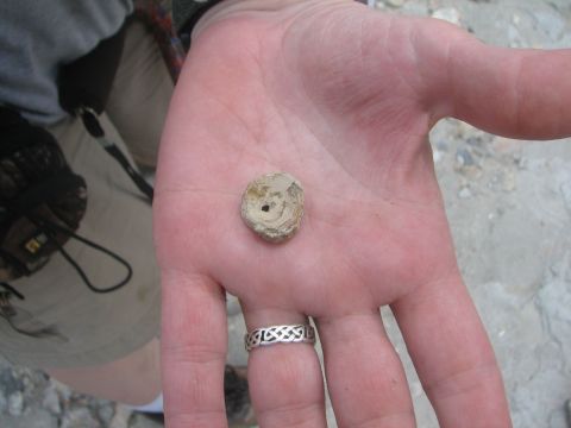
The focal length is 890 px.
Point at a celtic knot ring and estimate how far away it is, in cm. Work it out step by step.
Location: (280, 335)
Opposite edges: (244, 339), (314, 332)
Apparent size = sqrt((314 - 244)^2 + (339 - 332)^2) = 70 px
Physical size ≈ 2.0 cm
Depth = focal length * physical size / apparent size = 890 * 2.0 / 70 = 25.4 cm
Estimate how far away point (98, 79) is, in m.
0.31
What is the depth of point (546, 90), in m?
0.24
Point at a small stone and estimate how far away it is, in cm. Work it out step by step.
Location: (274, 206)
Opposite edges: (270, 241), (276, 172)
Apparent size = sqrt((276 - 270)^2 + (241 - 172)^2) = 69 px
Physical size ≈ 2.1 cm
Depth = focal length * physical size / apparent size = 890 * 2.1 / 69 = 27.1 cm
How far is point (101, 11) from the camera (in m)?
0.30
